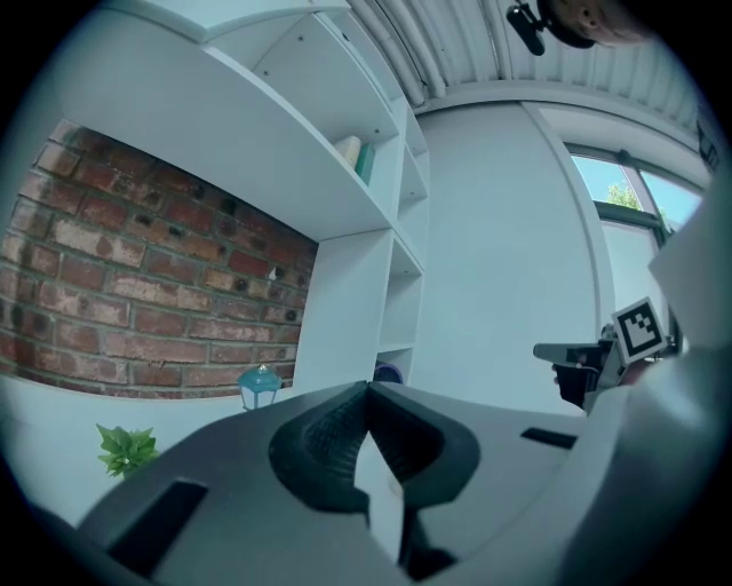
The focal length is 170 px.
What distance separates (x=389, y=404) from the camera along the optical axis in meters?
0.08

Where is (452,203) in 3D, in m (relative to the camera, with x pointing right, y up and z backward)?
(0.392, 0.411, -0.680)

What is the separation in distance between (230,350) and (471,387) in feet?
2.48

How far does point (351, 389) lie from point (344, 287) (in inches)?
12.16

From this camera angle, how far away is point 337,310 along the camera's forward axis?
0.39m

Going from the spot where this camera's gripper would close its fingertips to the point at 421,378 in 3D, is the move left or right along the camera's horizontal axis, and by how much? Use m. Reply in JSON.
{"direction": "right", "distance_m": 0.187}

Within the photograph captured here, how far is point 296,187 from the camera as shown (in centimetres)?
26.5

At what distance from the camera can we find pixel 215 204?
0.31 metres

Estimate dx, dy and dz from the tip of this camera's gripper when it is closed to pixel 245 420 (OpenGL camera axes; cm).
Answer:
(-5.5, 0.4, 5.9)

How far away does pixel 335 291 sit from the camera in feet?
1.33

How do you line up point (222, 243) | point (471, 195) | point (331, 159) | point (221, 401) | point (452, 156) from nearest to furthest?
point (331, 159), point (221, 401), point (222, 243), point (471, 195), point (452, 156)

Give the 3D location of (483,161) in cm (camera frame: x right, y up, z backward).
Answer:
(60.9, 68.6, -66.1)

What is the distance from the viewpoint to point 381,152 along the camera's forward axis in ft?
1.33

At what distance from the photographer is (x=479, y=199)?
0.64 metres

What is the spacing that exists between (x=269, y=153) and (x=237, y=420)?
0.996ft

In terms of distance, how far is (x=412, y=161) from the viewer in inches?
18.90

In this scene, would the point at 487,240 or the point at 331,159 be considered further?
the point at 487,240

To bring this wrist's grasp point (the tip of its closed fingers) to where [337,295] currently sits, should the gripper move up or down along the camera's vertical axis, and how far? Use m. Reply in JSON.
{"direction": "up", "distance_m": 0.050}

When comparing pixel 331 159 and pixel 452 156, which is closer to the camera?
pixel 331 159

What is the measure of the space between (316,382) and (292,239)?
41.9cm

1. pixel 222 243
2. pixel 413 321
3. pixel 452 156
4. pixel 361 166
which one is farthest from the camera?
pixel 452 156

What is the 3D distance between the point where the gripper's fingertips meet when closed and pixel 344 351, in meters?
0.26

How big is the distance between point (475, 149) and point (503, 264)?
712 mm

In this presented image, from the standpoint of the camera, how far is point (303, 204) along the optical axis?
31.5 centimetres

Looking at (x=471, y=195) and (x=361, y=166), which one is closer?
(x=361, y=166)

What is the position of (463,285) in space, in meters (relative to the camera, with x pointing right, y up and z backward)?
(0.364, 0.032, -0.589)

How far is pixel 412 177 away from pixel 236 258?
623 millimetres
